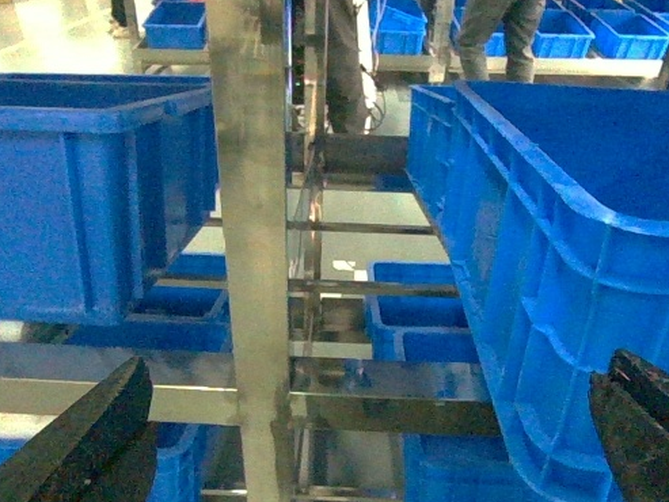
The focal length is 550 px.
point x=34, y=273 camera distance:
441 millimetres.
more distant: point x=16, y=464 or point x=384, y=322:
Point x=384, y=322.
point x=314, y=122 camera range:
1086 millimetres.
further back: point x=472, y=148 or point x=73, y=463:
Point x=472, y=148.
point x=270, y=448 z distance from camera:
424 millimetres.
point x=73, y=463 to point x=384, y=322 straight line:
962 millimetres.
